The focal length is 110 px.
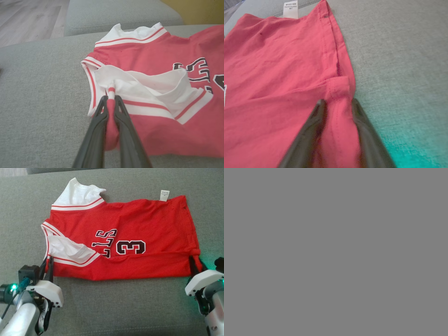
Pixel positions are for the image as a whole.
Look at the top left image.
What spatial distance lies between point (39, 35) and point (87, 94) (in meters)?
1.330

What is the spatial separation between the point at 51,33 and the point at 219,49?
1370 millimetres

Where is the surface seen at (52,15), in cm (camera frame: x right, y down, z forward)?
(-82.8, -96.1, 159.1)

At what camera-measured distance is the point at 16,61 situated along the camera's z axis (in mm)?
248

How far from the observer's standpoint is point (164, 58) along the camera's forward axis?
8.45 inches

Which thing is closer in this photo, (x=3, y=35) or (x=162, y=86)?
(x=162, y=86)

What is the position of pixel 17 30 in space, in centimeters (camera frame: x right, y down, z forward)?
(-110.2, -62.9, 129.0)

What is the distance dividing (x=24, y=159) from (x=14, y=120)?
0.191 ft

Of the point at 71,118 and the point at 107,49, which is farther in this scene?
the point at 107,49

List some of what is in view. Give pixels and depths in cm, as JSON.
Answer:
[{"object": "jersey", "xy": [171, 58], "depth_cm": 21.3}, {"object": "wooden floor", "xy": [8, 23], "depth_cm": 146.5}]

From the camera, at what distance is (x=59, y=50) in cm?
26.7

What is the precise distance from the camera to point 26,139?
0.434ft

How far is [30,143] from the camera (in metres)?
0.129

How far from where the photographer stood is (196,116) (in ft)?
0.427

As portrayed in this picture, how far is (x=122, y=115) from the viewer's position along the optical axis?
8.1 cm

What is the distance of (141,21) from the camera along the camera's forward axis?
1.607 feet

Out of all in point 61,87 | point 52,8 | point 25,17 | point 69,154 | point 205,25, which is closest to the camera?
point 69,154

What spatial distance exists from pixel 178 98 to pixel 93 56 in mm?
152
